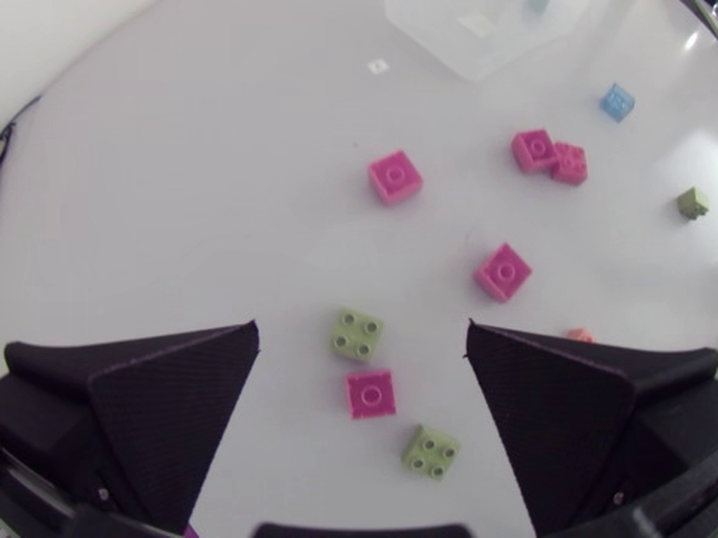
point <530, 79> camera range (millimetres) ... 286
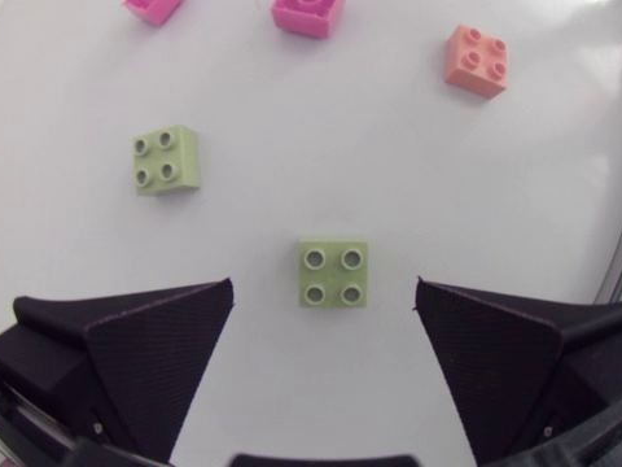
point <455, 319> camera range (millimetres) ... 78
